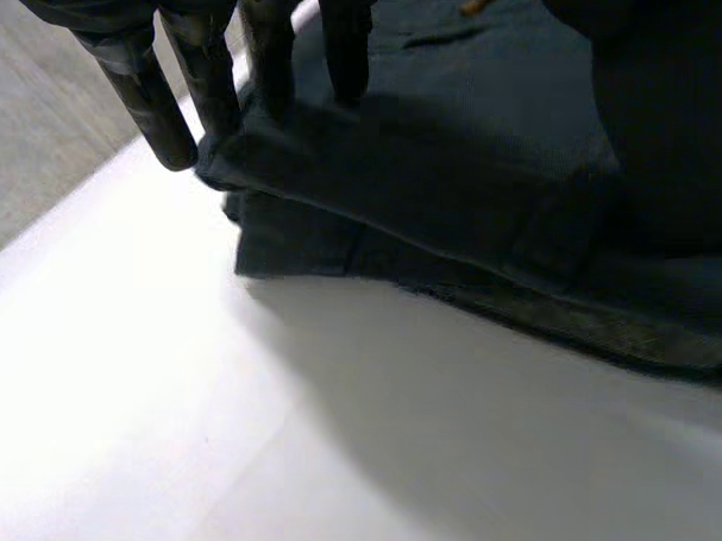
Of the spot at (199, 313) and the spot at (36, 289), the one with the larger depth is the spot at (36, 289).
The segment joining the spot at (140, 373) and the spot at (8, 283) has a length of 29 centimeters.
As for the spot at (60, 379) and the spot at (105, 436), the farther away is the spot at (60, 379).
